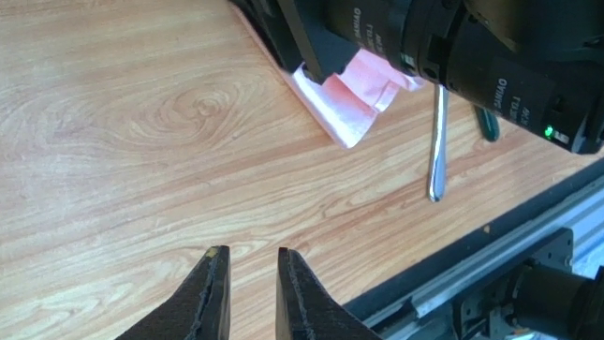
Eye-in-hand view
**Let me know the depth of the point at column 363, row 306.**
465 millimeters

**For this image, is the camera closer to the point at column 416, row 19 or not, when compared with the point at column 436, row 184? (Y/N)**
Y

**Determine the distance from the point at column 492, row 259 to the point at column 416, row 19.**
409 millimeters

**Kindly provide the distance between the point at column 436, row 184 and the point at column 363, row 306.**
114 millimeters

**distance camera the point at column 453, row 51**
212 millimeters

